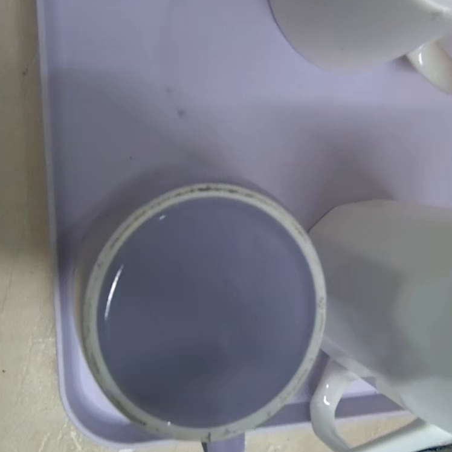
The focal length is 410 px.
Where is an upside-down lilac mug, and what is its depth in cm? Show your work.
Position in the image: (199, 312)
Edge pixels: (111, 404), (284, 208)
Apparent span = √((284 − 111)² + (404 − 208)²) = 261 px
Real span ≈ 7.3 cm
Depth = focal length × real span / apparent span = 410 × 7.3 / 261 = 11.5 cm
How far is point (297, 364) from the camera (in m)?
0.129
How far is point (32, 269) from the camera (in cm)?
19.1
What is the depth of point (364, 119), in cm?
21.2
